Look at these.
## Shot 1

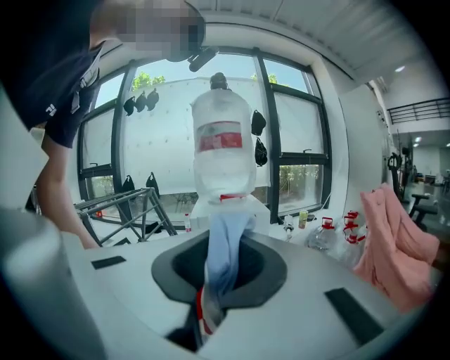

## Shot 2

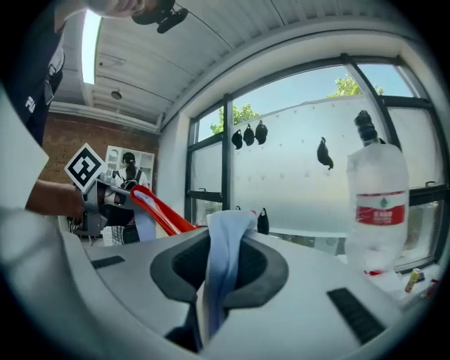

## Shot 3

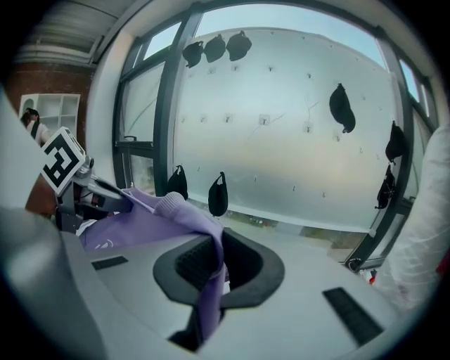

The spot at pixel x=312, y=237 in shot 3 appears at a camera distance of 0.541 m.
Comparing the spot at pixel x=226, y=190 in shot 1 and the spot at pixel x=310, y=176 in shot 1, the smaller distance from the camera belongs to the spot at pixel x=226, y=190 in shot 1.
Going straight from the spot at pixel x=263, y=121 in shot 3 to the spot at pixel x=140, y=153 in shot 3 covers 0.926 m.
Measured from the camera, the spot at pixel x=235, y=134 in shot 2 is 1.260 m away.
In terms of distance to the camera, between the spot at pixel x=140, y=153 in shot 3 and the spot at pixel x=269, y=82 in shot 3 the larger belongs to the spot at pixel x=140, y=153 in shot 3.
